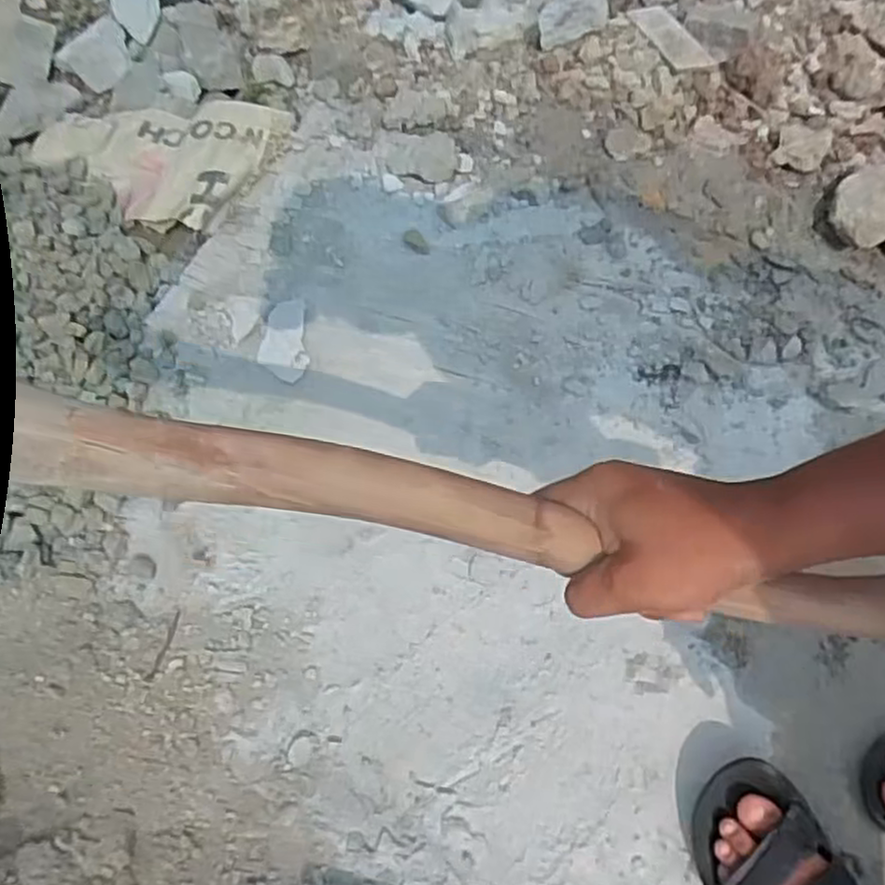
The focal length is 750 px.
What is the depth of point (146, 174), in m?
0.96
